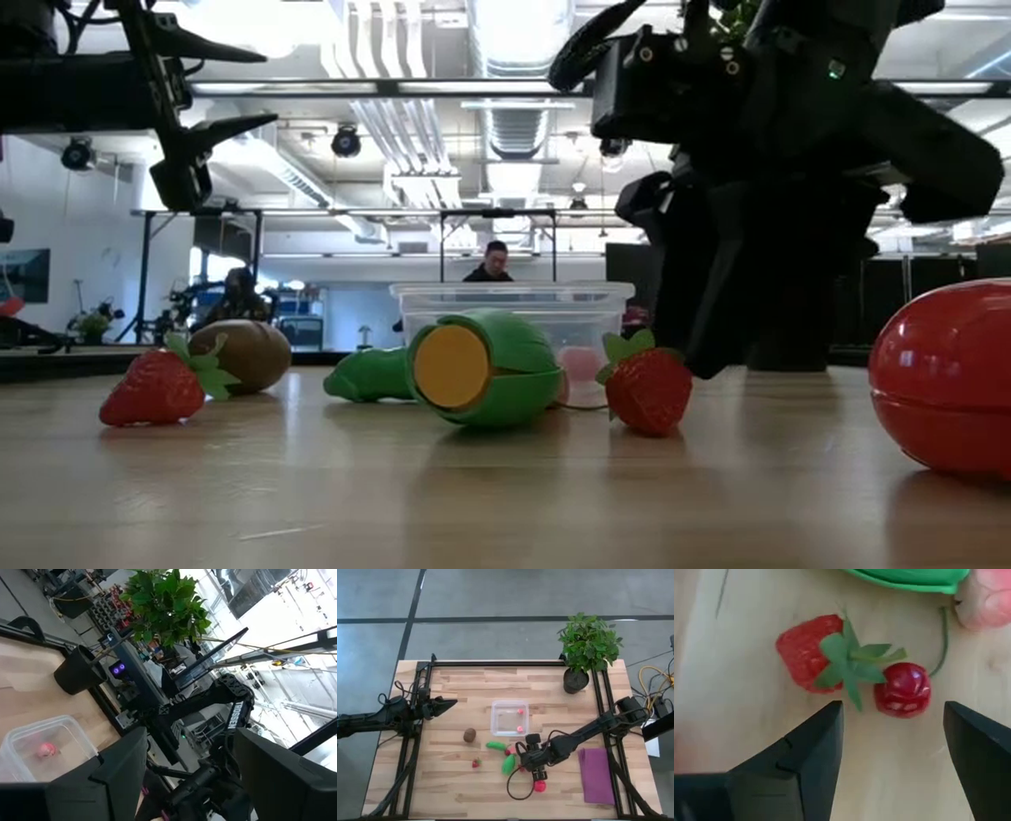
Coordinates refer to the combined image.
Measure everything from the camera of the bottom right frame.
- Would you say the cherry @ [902, 690] is wider than 5 cm? Reply YES or NO.
- NO
- How much distance separates the camera from the cherry @ [902, 690] in centimeters?
- ~11.3 cm
